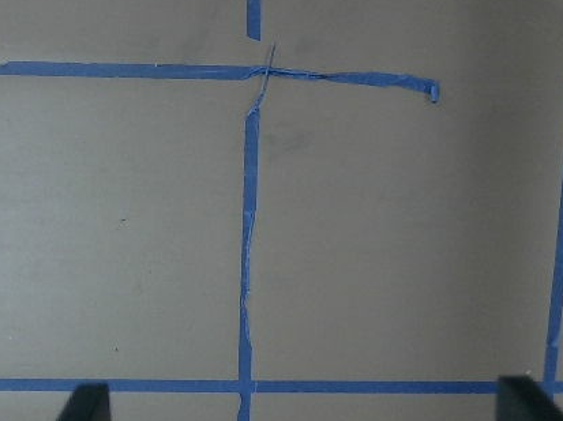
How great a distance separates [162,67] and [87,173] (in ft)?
0.31

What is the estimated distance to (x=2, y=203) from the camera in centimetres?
45.7

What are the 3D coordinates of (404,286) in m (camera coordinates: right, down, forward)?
(0.093, 0.058, 0.495)

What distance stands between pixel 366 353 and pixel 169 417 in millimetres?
161

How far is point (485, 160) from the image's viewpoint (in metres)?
0.48

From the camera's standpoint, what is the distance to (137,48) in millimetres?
440

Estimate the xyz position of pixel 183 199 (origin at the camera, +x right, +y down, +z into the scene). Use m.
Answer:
(-0.073, -0.008, 0.467)

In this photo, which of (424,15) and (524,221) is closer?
(424,15)

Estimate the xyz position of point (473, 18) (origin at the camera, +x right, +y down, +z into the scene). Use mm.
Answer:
(138, -139, 454)

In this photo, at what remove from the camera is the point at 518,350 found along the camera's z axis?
51.3cm

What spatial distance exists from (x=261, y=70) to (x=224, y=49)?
3.0 cm

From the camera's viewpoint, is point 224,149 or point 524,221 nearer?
point 224,149

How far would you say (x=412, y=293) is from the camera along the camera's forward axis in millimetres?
496

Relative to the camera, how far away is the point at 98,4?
1.417 ft

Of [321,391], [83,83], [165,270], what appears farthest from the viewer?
[321,391]

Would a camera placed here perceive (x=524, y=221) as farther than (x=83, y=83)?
Yes

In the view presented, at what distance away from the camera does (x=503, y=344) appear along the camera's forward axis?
0.51 m

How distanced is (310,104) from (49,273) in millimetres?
231

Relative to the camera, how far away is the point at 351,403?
0.51 m

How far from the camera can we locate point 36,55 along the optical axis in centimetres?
43.6

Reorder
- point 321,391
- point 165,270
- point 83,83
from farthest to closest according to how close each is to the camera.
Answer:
point 321,391
point 165,270
point 83,83

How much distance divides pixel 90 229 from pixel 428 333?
0.887ft

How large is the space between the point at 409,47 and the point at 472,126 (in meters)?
0.07
